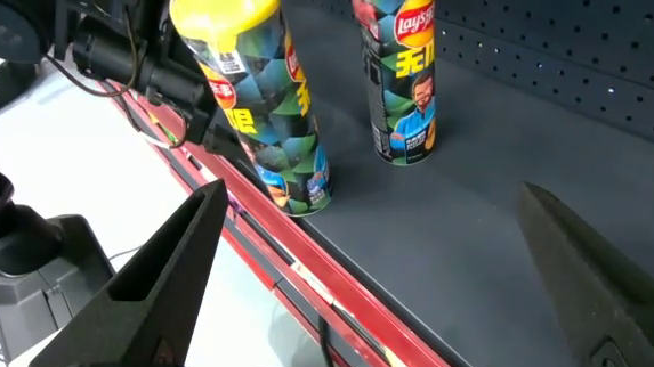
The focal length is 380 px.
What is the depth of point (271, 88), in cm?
24.8
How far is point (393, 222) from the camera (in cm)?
35.9
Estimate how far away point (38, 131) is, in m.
2.333
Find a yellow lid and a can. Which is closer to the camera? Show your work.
Yellow lid: pixel (210, 21), depth: about 20.7 cm
Can: pixel (395, 21), depth: about 26.0 cm
Depths: 20.7 < 26.0
Closer to the camera: yellow lid
